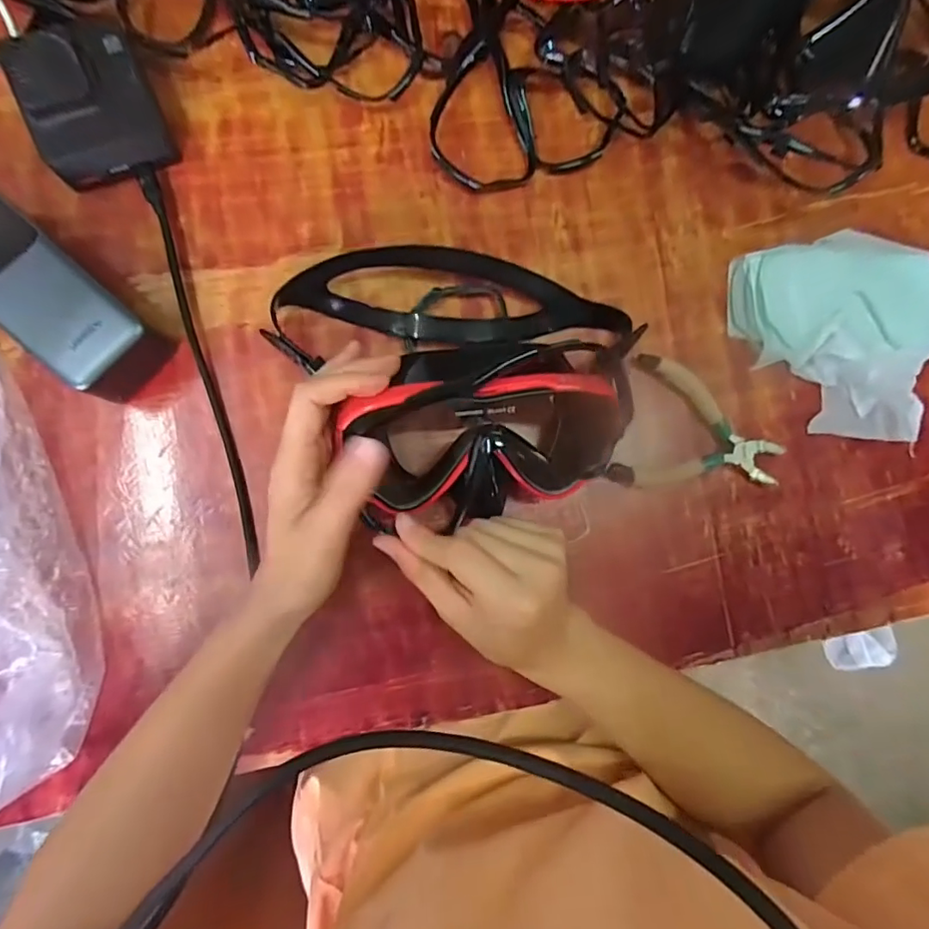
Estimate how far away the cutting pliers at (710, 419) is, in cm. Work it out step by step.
Opposite edges: (611, 478), (775, 479)
True size parallel to the image plane ≈ 11.7 cm
Apparent size = sqrt((775 - 611)^2 + (479 - 478)^2) = 164 px
Focal length ≈ 540 px
Distance from the camera = focal length * true size / apparent size = 540 * 11.7 / 164 = 38.5 cm
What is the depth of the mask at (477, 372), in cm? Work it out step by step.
Opposite edges: (262, 331), (644, 331)
True size parallel to the image plane ≈ 24.1 cm
Apparent size = 644 - 262 = 382 px
Distance from the camera = focal length * true size / apparent size = 540 * 24.1 / 382 = 34.1 cm
